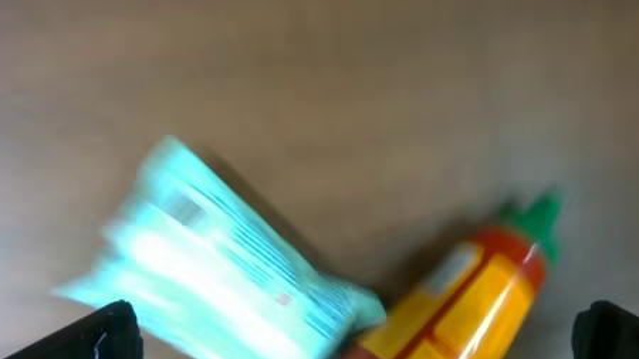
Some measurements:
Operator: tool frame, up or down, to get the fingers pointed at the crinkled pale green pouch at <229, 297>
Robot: down
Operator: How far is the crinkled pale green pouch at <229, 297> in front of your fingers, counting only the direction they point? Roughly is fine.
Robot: 0.08 meters
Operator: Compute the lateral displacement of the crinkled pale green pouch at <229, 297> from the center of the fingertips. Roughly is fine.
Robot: 0.06 meters left
